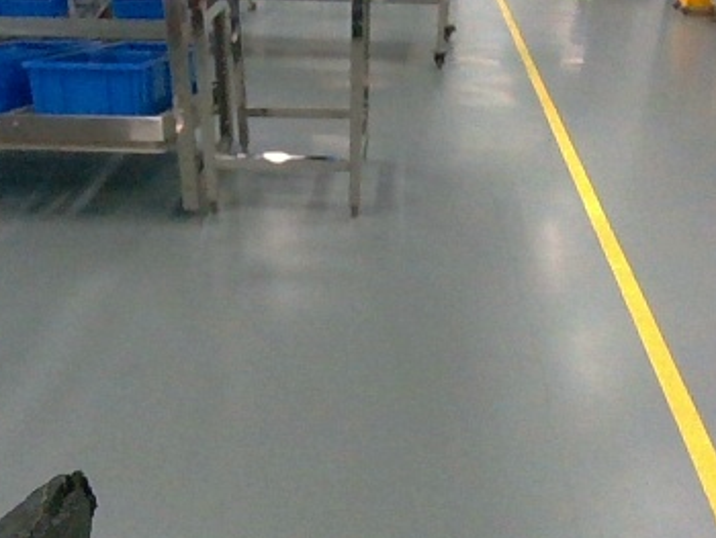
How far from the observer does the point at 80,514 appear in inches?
3.78

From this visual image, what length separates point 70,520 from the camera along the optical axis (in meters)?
0.09

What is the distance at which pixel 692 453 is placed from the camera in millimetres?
1657

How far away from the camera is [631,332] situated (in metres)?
2.08

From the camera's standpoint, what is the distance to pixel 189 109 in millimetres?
2541
